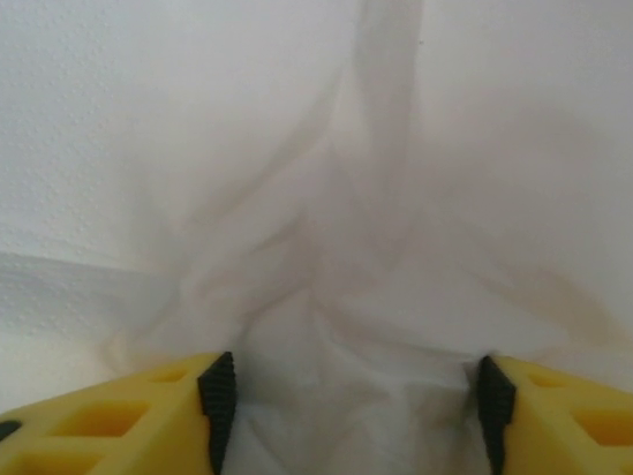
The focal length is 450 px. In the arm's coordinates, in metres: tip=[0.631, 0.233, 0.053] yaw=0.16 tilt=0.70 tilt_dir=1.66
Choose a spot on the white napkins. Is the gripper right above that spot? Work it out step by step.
White napkins: at (364, 168)
Where the gripper would land: (357, 376)
Gap right in the picture ~ 0.001 m
Gap up in the picture ~ 0.041 m
Picture right, in the arm's axes = (cos(yaw), sin(yaw)) = (cos(0.16), sin(0.16)) = (0.987, 0.159)
Picture up, in the arm's axes = (-sin(yaw), cos(yaw)) = (-0.159, 0.987)
Move = gap right * picture right + gap up * picture up = 0.001 * (0.987, 0.159) + 0.041 * (-0.159, 0.987) = (-0.006, 0.041) m
New position = tip + move = (0.631, 0.233) + (-0.006, 0.041) = (0.625, 0.274) m
Length of the move = sqrt((-0.006)**2 + 0.041**2) = 0.041 m
Lined up (within 0.02 m)? 0.041 >= 0.02, so no
